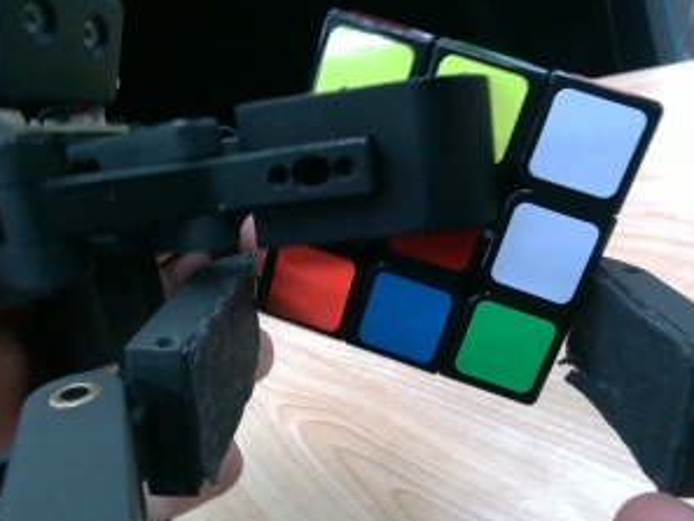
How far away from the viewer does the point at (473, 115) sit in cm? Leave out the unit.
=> 6
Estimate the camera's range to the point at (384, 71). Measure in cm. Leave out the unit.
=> 9
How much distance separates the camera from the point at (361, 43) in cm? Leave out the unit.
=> 9
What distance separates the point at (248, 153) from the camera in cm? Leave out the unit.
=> 7
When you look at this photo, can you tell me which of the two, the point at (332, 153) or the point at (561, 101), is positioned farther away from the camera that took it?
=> point at (561, 101)
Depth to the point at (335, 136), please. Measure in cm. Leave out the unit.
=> 7
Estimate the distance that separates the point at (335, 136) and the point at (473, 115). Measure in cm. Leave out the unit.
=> 2
